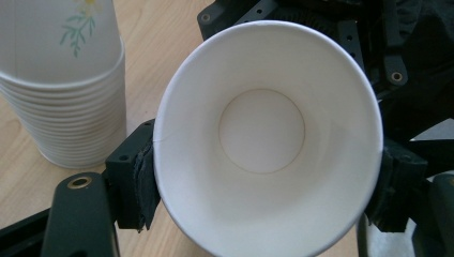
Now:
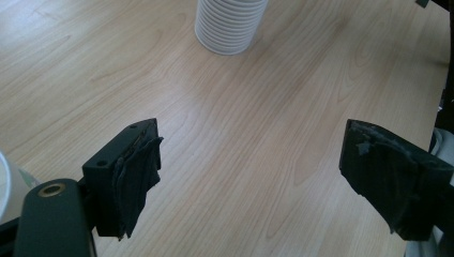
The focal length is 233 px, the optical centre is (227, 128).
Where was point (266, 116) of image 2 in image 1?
[159, 244]
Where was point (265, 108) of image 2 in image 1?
[156, 232]
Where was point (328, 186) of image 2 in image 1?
out of view
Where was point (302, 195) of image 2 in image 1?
out of view
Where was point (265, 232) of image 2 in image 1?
out of view
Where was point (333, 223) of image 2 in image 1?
out of view
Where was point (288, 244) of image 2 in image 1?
out of view
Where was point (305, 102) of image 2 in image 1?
hidden
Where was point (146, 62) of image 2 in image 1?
out of view
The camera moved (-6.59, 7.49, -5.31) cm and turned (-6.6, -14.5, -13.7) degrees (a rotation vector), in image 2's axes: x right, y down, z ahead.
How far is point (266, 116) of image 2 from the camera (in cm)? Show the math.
In image 1: (159, 244)
Lens distortion: small
With the camera's turn undone = (159, 244) rotated by (6.6, 14.5, 13.7) degrees = (201, 197)
Parallax in y = 197 - 116 = 81 px
Pixels from centre = 197 - 128 = 69 px
Depth = (focal length × move down - pixels from centre × move ahead) / parallax = (233 × 7.49 - 69 × (-5.31)) / 81 = (1745.17 - (-366.39)) / 81 = 2111.56 / 81 = 26.1 cm
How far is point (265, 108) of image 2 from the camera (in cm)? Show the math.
In image 1: (156, 232)
Lens distortion: small
With the camera's turn undone = (156, 232) rotated by (6.6, 14.5, 13.7) degrees = (201, 186)
Parallax in y = 186 - 108 = 78 px
Pixels from centre = 186 - 128 = 58 px
Depth = (focal length × move down - pixels from centre × move ahead) / parallax = (233 × 7.49 - 58 × (-5.31)) / 78 = (1745.17 - (-307.98)) / 78 = 2053.15 / 78 = 26.3 cm
